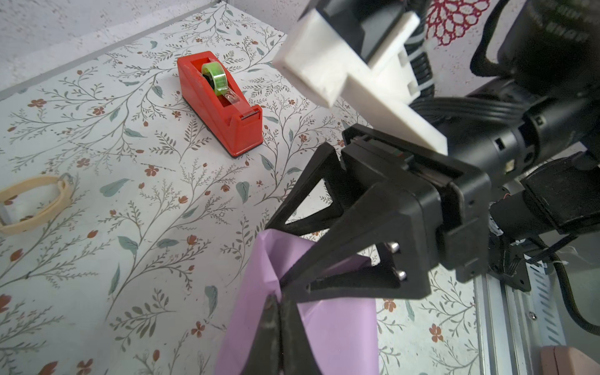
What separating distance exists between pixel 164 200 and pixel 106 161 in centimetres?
9.6

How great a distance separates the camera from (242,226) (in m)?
0.275

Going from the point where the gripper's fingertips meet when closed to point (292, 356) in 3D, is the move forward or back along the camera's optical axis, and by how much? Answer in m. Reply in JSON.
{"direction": "back", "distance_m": 0.034}

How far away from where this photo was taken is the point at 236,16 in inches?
21.79

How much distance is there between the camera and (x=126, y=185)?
0.269m

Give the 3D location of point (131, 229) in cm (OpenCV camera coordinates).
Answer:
(-17.5, 4.8, 24.5)

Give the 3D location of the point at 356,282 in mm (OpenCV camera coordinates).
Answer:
(42, 51, 118)

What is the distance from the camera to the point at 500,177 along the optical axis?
115 mm

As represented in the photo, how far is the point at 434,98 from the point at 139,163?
1.076 ft

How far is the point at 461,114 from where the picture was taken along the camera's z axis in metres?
0.113

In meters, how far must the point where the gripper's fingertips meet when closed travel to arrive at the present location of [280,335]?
0.023

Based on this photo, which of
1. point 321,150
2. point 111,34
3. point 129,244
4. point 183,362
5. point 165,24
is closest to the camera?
point 321,150

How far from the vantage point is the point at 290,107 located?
0.414 m

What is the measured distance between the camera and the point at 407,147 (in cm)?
11.1

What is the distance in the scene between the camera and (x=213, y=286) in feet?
0.768

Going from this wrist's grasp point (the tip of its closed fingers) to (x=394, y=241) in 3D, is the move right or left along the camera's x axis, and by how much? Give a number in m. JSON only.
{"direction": "right", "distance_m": 0.051}

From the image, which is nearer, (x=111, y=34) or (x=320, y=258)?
(x=320, y=258)

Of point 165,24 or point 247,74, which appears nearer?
point 247,74

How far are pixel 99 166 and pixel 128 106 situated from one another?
11.0 centimetres

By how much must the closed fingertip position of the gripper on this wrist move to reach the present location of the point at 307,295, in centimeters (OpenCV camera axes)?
(1.5, 0.6, 2.2)

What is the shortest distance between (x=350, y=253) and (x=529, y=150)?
111 mm

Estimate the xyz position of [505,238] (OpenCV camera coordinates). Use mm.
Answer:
(366, 80, 343)

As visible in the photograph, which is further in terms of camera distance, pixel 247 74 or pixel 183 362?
pixel 247 74

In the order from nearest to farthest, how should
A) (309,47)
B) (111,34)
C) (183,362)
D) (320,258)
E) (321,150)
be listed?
(309,47) < (320,258) < (321,150) < (183,362) < (111,34)

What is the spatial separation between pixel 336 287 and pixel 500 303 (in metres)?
0.354

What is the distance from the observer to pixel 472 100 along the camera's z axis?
0.111 m

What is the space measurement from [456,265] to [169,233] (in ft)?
0.874
